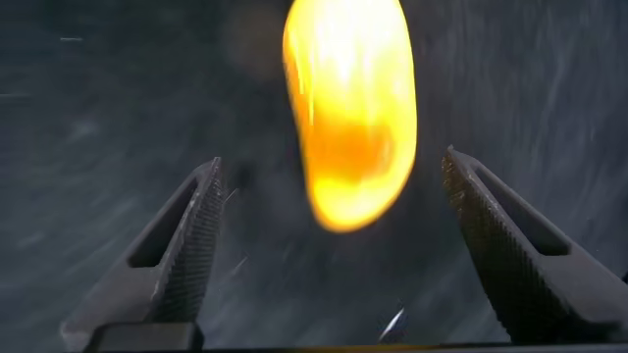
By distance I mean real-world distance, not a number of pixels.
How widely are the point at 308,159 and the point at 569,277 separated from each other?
0.339 ft

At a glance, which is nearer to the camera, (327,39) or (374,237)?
(327,39)

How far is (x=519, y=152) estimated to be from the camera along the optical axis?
9.73 inches

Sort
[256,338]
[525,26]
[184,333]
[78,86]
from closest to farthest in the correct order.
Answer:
[184,333] → [78,86] → [256,338] → [525,26]

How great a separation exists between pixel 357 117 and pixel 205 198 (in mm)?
73

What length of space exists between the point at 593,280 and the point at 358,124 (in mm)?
93

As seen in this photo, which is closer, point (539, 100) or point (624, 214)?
point (539, 100)

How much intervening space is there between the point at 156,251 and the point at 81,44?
0.10 meters

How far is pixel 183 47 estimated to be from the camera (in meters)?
0.14

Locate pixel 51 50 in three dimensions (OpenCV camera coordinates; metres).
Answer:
(-0.102, -0.050, 0.125)

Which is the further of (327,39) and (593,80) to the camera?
(593,80)

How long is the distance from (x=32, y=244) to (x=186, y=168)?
0.07 m

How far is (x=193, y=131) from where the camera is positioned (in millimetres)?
150

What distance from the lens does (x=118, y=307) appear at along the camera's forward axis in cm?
6.9

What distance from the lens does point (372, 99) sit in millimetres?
139

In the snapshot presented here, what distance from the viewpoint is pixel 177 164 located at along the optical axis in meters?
0.15

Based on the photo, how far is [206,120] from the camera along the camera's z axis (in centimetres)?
15.2

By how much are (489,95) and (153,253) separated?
0.24 meters

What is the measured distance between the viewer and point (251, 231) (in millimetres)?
167

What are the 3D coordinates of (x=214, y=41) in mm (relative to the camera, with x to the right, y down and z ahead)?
(-44, -63, 149)

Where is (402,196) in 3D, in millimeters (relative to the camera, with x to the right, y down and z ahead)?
(61, 14, 205)

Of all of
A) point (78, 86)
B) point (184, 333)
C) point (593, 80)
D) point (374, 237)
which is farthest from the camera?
point (593, 80)

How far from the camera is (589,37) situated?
0.27m
